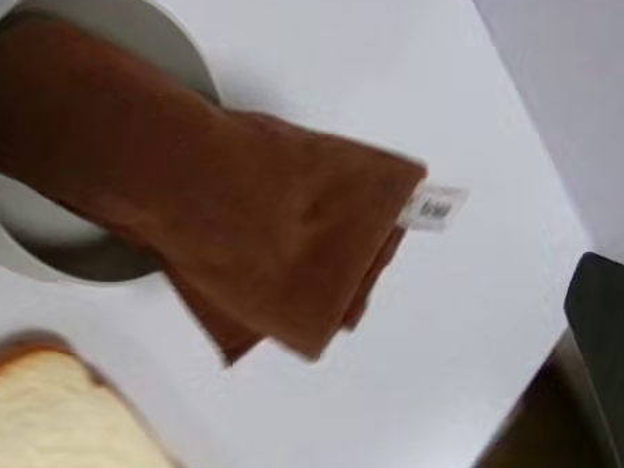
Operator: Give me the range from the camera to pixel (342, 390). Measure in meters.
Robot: About 0.495m
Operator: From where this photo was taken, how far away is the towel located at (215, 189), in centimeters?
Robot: About 31.0cm
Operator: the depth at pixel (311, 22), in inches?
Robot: About 20.0in
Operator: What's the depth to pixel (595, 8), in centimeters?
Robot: About 56.3cm
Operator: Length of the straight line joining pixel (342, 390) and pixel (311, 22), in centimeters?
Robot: About 20.1cm
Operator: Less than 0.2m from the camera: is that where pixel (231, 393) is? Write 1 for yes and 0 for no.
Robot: 0
